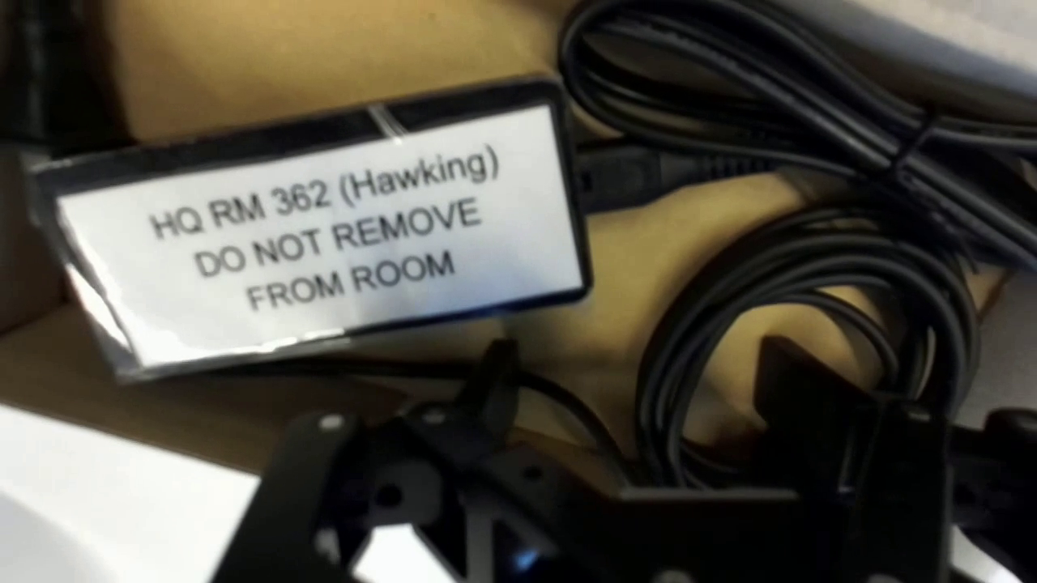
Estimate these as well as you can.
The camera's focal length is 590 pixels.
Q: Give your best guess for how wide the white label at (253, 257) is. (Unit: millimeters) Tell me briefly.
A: The real-world width of the white label at (253, 257) is close to 39 mm.
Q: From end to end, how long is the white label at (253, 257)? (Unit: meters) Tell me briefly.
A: A ruler laid along the white label at (253, 257) would read about 0.102 m.
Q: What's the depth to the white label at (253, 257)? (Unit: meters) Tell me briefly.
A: The white label at (253, 257) sits 0.127 m from the camera.
